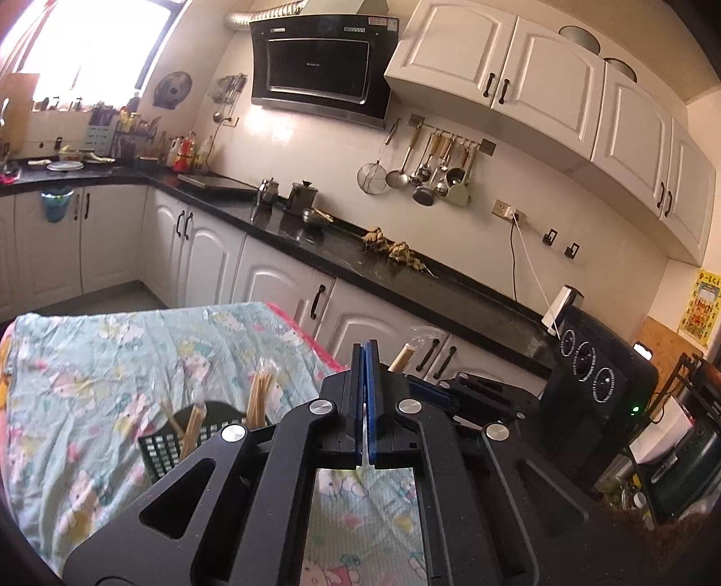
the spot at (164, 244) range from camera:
1.153 metres
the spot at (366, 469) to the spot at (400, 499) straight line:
0.085 metres
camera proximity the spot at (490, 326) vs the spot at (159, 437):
the spot at (159, 437)
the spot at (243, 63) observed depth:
1.391 metres
